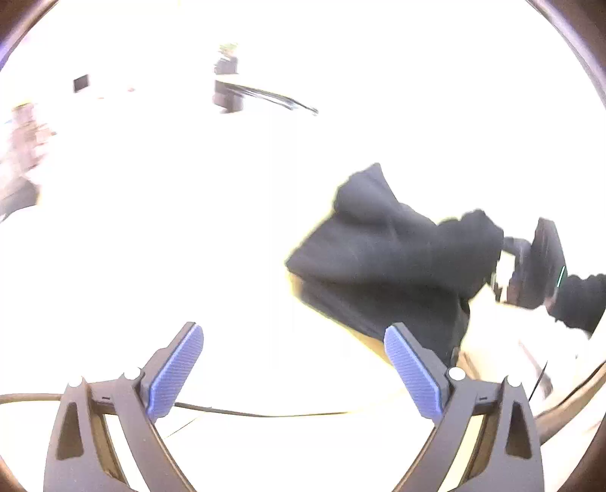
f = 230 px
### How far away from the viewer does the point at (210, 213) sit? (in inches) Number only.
19.3

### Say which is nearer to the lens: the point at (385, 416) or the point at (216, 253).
point at (385, 416)

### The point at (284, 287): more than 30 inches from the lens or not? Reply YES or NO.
NO.

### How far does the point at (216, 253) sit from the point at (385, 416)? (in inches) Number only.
16.1

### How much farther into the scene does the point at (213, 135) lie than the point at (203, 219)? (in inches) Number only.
10.9

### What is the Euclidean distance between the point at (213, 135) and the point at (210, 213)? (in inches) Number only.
18.1

